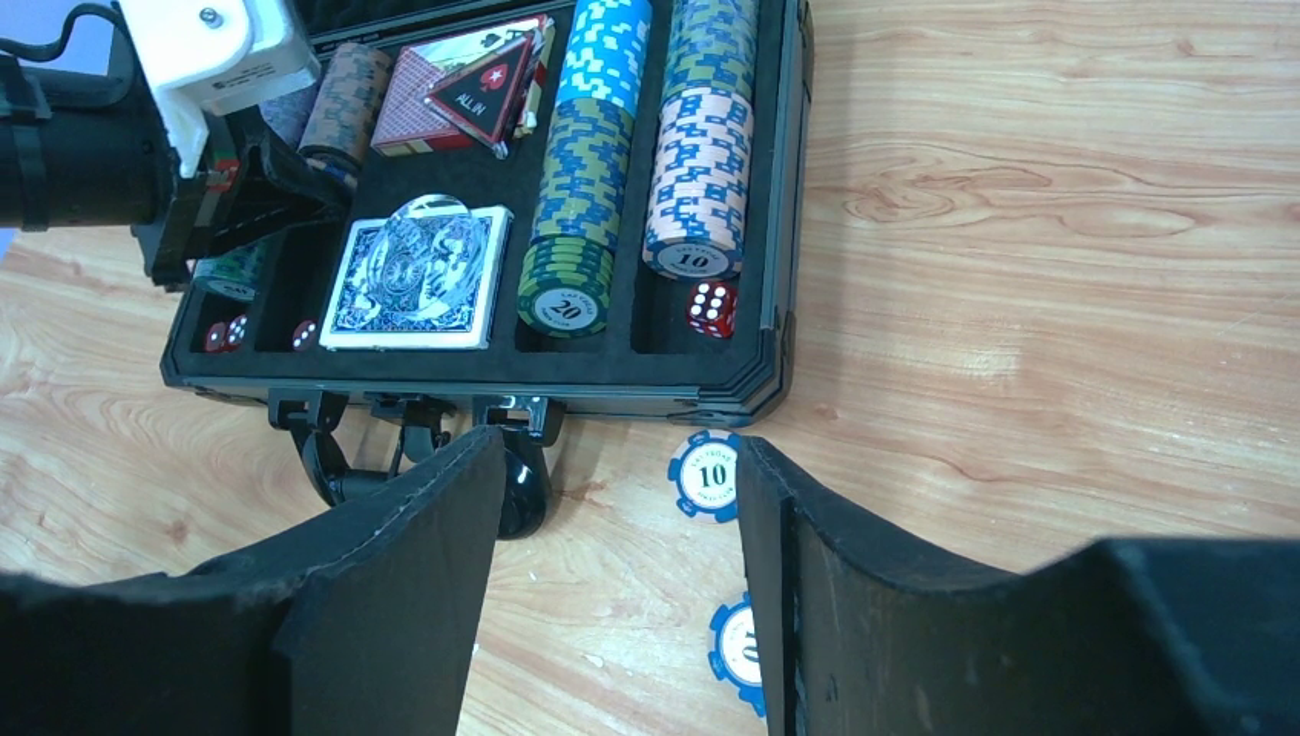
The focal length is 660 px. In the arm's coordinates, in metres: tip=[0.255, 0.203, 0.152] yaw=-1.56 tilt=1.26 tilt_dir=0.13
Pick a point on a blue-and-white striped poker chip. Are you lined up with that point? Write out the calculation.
Blue-and-white striped poker chip: pixel (701, 466)
Spot straight below the gripper: (748, 520)
Error right in the picture ≈ -0.019 m
Error up in the picture ≈ 0.023 m
Picture right, in the arm's axes = (cos(yaw), sin(yaw)) = (cos(-1.56), sin(-1.56)) = (0.011, -1.000)
Picture up, in the arm's axes = (-sin(yaw), cos(yaw)) = (1.000, 0.011)
Move = error right × picture right + error up × picture up = -0.019 × (0.011, -1.000) + 0.023 × (1.000, 0.011) = (0.023, 0.019) m
Goal = tip + move = (0.255, 0.203) + (0.023, 0.019) = (0.278, 0.222) m
Distance to move = √(0.023² + 0.019²) = 0.030 m
Lined up (within 0.02 m)? 0.030 ≥ 0.02, so no
